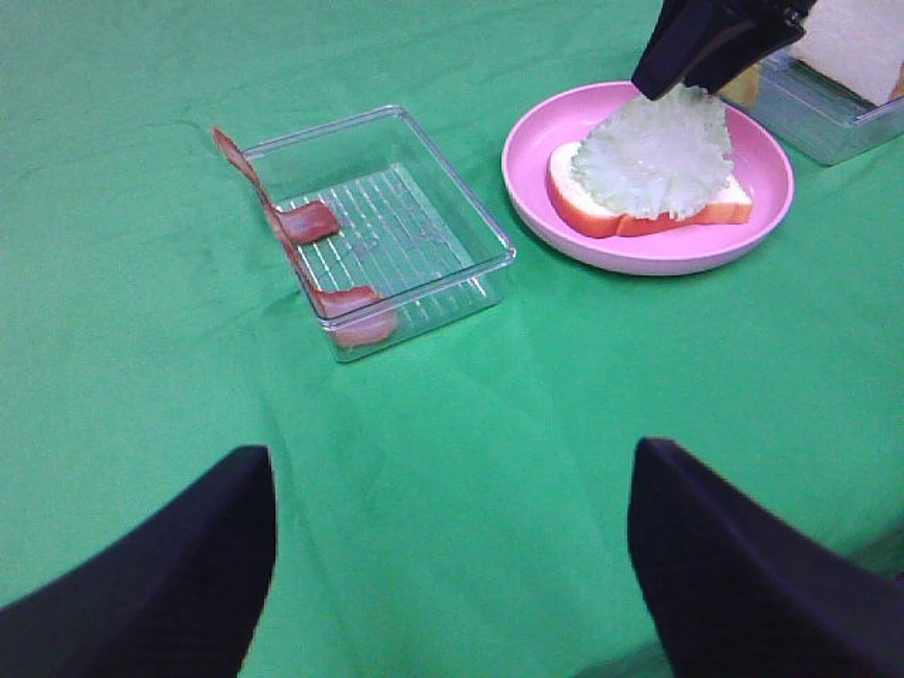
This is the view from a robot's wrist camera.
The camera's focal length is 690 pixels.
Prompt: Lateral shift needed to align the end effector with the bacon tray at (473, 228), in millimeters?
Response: right by 22 millimeters

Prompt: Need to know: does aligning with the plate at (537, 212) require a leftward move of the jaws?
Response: nope

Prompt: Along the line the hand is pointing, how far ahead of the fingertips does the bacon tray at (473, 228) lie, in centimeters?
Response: 37 centimeters

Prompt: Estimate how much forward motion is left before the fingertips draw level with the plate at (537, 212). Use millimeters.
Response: 411 millimeters

